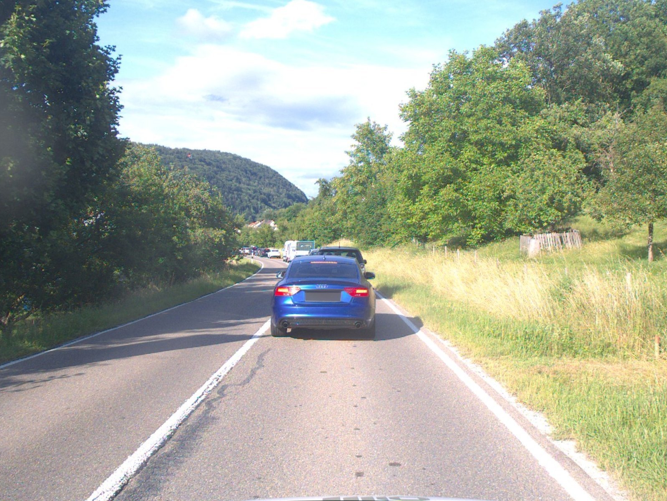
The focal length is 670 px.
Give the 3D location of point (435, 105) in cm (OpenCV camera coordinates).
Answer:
(597, -811, 3932)

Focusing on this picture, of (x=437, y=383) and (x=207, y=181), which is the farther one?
(x=207, y=181)

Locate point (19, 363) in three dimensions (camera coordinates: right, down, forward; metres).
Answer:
(-4.15, 1.42, 8.95)

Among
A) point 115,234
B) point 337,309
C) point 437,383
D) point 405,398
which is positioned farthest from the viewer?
point 115,234

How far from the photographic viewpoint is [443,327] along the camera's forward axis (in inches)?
505

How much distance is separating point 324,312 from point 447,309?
17.9 feet

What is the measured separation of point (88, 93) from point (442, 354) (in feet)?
27.5

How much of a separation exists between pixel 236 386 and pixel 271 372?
3.01ft

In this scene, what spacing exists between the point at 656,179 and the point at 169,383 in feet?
64.0

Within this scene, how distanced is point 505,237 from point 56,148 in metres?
29.9

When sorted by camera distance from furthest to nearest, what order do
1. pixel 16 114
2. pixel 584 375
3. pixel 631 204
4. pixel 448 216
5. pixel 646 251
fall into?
1. pixel 448 216
2. pixel 646 251
3. pixel 631 204
4. pixel 16 114
5. pixel 584 375

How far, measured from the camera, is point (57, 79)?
12.3 metres

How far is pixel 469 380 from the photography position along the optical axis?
781 cm

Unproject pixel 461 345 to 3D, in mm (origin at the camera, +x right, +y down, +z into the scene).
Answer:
(2049, 1453, 10777)

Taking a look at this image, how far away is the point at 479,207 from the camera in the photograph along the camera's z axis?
37.6 metres

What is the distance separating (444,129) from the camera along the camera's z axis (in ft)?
128

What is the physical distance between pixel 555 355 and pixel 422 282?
15221 millimetres

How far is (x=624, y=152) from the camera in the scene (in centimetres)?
2343

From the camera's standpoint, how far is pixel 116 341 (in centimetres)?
1112

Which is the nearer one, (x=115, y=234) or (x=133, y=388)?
(x=133, y=388)

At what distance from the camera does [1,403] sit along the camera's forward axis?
6.54 m

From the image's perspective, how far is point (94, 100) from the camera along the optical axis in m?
13.1

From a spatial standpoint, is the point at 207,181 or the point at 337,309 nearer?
the point at 337,309
